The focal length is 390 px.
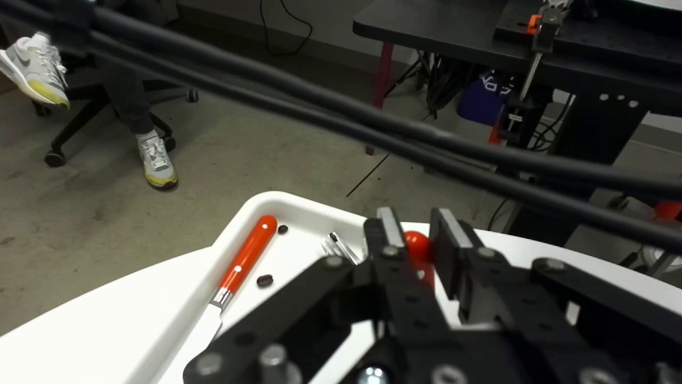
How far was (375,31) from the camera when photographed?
449 millimetres

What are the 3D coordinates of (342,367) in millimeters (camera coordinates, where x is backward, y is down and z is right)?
(-287, 129, 2)

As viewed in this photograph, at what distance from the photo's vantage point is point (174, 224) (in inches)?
53.72

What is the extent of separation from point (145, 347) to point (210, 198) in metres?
1.270

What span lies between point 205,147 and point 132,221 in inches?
18.85

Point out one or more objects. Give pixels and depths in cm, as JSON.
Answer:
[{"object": "floor", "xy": [240, 144], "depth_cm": 174.5}]

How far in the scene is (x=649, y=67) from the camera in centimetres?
39.0

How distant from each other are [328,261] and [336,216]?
244 mm

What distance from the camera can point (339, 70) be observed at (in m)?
2.369

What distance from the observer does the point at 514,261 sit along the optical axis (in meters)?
0.370

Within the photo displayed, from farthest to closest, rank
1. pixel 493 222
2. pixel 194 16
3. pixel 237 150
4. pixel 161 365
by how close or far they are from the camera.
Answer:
pixel 194 16
pixel 237 150
pixel 493 222
pixel 161 365

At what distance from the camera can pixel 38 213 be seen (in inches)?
53.76

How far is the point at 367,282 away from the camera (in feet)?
0.394

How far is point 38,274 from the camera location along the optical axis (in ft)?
3.890

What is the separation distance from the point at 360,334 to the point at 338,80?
2.099 m

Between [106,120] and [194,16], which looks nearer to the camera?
[106,120]

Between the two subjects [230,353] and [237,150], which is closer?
[230,353]

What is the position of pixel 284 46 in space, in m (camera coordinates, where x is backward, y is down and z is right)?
(-2.521, -0.941, -0.360)
